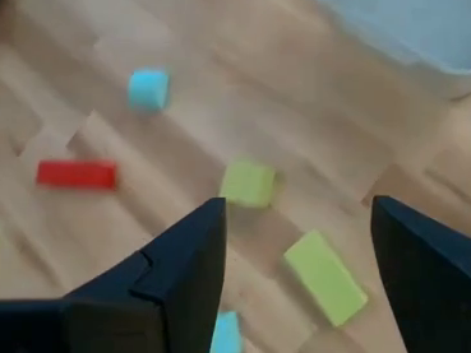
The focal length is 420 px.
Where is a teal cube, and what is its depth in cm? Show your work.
Location: (148, 88)
Edges: (148, 68), (148, 114)
Size in the image = 114 − 68 = 46 px
True size ≈ 4.2 cm
Distance from the camera = focal length × true size / size in the image = 420 × 4.2 / 46 = 38.3 cm
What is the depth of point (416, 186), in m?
0.296
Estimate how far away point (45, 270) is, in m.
0.377
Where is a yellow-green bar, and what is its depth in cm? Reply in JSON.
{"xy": [323, 278], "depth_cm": 28.7}
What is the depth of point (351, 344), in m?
0.287
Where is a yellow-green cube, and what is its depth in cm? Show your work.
Location: (248, 182)
Edges: (223, 178), (273, 190)
Size in the image = √((273 − 223)² + (190 − 178)²) = 51 px
True size ≈ 3.9 cm
Distance from the camera = focal length × true size / size in the image = 420 × 3.9 / 51 = 32.1 cm
